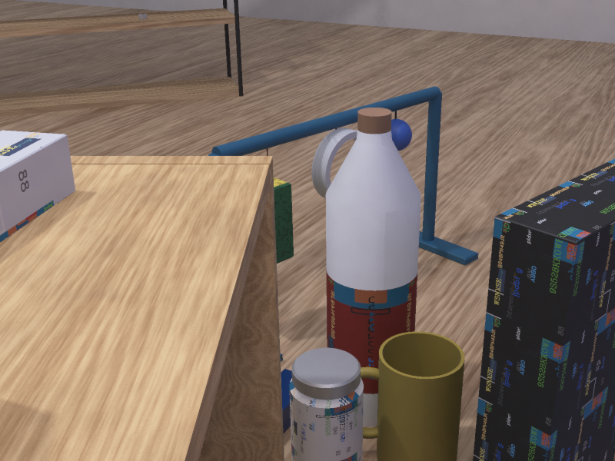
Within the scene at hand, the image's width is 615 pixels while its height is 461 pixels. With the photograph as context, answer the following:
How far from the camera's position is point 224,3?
204.9cm

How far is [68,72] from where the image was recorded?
2288 mm

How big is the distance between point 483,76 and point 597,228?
5.701ft

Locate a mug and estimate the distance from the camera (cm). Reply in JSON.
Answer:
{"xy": [417, 401], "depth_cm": 65.2}

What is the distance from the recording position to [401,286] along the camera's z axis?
70.7 centimetres

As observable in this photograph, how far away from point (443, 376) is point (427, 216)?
495 millimetres

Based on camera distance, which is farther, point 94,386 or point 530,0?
point 530,0

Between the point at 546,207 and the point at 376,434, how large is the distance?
0.964 ft

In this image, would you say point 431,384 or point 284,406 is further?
point 284,406

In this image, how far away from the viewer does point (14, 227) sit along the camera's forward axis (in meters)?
0.43

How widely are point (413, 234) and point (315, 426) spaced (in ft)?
0.64

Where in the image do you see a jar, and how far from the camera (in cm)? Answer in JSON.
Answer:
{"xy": [326, 406], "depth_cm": 61.8}

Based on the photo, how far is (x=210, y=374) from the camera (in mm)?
303

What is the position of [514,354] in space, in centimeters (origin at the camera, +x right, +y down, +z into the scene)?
(14.5, 8.7, 53.5)

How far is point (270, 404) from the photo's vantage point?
2.009 feet

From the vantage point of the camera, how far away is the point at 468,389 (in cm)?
81.6

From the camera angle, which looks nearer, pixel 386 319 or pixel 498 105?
pixel 386 319

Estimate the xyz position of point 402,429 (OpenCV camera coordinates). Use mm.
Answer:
(83, 175, 670)

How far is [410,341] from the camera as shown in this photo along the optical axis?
71.1 cm

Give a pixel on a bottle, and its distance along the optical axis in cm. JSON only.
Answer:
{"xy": [371, 249], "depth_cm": 68.3}
